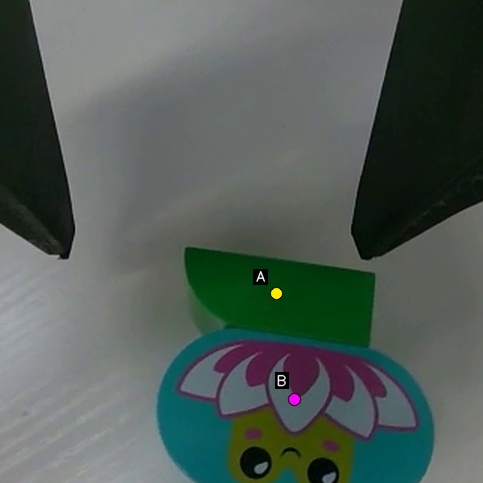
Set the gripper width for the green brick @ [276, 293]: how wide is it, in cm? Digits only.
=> 1.9
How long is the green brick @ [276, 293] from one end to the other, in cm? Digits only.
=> 4.5
